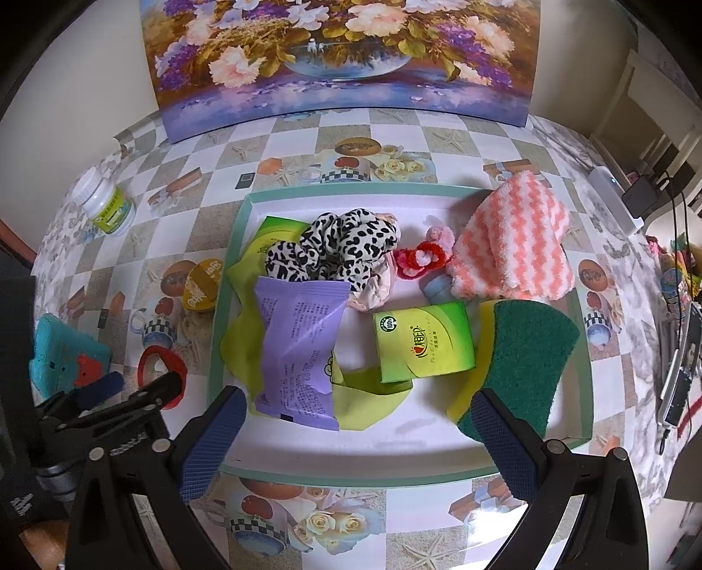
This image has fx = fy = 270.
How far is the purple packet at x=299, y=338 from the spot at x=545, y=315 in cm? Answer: 15.1 cm
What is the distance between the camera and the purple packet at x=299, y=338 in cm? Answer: 14.5 cm
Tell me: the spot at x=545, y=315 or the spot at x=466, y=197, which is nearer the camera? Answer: The spot at x=545, y=315
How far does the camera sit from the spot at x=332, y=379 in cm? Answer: 17.3 cm
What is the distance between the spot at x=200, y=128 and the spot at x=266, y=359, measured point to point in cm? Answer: 40.7 cm
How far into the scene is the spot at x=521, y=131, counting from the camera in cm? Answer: 28.9 cm
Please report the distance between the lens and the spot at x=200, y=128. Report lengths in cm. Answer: 30.4 cm
